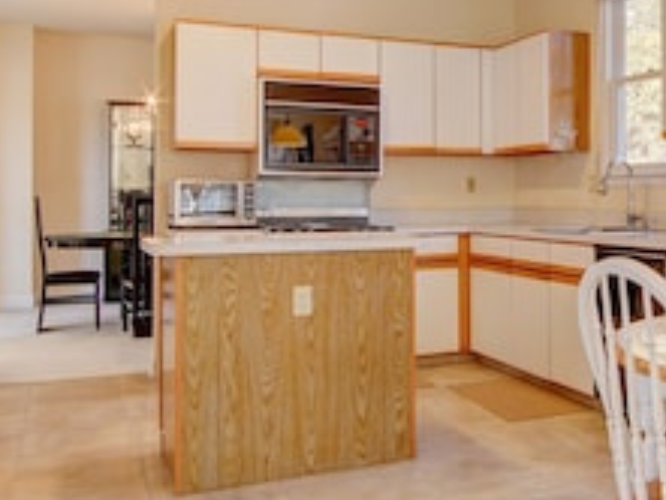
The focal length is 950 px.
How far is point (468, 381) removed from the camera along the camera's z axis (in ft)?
17.5

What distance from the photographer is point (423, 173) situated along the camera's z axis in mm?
6288

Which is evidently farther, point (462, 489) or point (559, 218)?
point (559, 218)

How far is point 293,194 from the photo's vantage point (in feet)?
19.7

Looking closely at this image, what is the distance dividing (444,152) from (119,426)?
2.51 m

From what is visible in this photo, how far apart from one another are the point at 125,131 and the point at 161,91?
3.60 metres

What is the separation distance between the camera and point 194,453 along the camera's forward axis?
3.65 m

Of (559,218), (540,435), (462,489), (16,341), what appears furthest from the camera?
(16,341)

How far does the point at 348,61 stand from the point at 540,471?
3009 mm

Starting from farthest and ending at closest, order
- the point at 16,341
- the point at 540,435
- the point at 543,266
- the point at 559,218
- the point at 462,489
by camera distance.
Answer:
the point at 16,341 → the point at 559,218 → the point at 543,266 → the point at 540,435 → the point at 462,489

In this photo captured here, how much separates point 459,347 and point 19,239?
191 inches

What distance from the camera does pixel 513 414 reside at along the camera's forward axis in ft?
14.8

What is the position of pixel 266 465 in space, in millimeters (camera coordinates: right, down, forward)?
(-210, 784, 3715)

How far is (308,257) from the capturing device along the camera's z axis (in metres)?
3.68

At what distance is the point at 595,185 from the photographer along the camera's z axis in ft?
17.6

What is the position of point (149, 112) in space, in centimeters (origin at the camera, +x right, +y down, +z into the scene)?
(-164, -131, 957)

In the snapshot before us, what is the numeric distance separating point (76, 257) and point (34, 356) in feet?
9.82

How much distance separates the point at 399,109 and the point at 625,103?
143cm

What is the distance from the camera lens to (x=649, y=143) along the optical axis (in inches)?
194

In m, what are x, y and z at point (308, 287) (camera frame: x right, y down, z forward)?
(-0.07, 0.14, 3.68)

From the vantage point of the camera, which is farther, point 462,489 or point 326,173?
point 326,173

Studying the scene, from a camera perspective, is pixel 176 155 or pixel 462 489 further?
pixel 176 155

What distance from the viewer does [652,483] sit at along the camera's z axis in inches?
87.8
